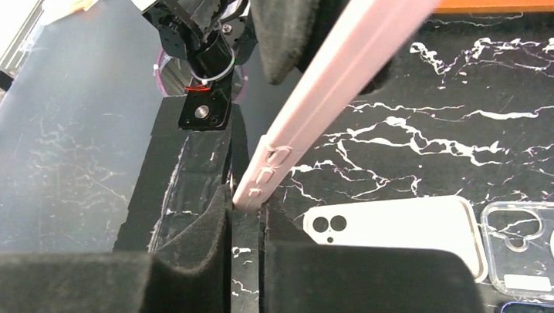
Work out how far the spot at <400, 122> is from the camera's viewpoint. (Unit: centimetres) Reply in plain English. The depth of the spot at <400, 122> is 36.2 centimetres.
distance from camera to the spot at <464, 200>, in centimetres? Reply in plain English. Along the camera's viewing axis, the spot at <464, 200> is 30.6 centimetres out.
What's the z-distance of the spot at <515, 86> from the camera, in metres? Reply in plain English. The estimated depth of the spot at <515, 86> from the camera is 0.345 metres.
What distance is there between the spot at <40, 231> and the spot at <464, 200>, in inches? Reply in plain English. The straight-line distance between the spot at <40, 231> and the spot at <464, 200> is 19.8 inches.
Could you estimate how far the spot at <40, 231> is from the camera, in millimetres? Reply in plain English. The spot at <40, 231> sits 432 millimetres from the camera.
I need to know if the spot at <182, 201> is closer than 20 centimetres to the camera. no
